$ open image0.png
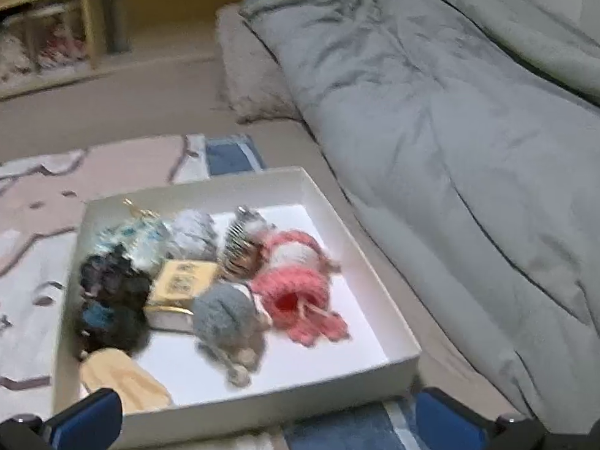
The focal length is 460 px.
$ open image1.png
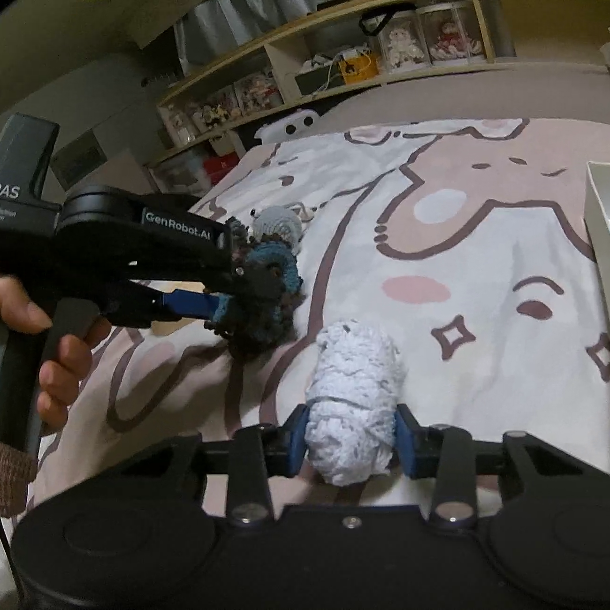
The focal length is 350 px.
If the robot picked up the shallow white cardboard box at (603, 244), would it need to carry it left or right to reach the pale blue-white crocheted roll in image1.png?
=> left
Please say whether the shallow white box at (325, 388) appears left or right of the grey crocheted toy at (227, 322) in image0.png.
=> right
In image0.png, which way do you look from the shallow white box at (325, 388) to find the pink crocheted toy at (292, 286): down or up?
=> up
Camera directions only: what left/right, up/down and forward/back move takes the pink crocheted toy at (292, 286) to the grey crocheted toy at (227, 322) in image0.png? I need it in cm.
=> left 5.1, down 2.7, back 2.5
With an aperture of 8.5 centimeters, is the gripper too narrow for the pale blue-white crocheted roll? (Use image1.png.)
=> No
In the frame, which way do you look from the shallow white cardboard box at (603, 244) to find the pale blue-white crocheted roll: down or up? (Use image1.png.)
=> down
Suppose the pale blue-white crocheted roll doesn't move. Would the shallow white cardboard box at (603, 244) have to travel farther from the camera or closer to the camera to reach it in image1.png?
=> closer
